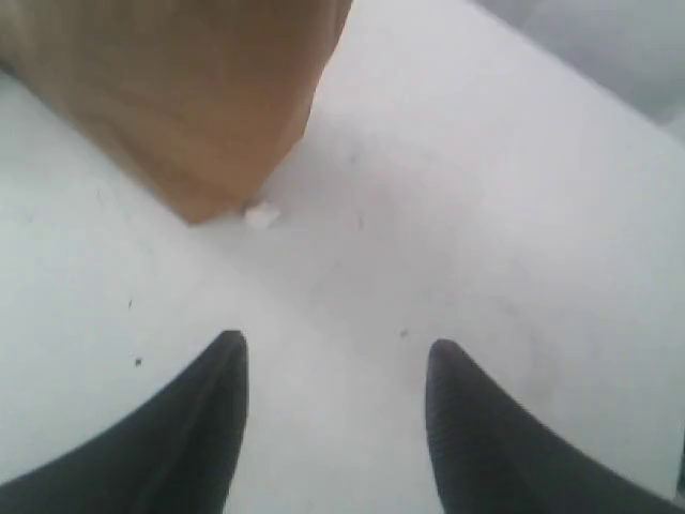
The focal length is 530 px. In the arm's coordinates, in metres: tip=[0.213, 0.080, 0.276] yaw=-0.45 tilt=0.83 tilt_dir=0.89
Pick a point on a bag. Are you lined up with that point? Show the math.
Bag: at (191, 90)
Spot straight below the gripper: (232, 447)
Offset right in the picture ≈ -0.049 m
Offset up in the picture ≈ 0.149 m
Picture right, in the arm's axes = (cos(yaw), sin(yaw)) = (cos(-0.45), sin(-0.45)) = (0.900, -0.435)
Picture up, in the arm's axes = (-sin(yaw), cos(yaw)) = (0.435, 0.900)
Move = offset right × picture right + offset up × picture up = -0.049 × (0.900, -0.435) + 0.149 × (0.435, 0.900) = (0.021, 0.155) m
Goal = tip + move = (0.213, 0.080) + (0.021, 0.155) = (0.234, 0.235) m
Length of the move = √(0.021² + 0.155²) = 0.156 m
Lined up (within 0.02 m)? 0.156 ≥ 0.02, so no
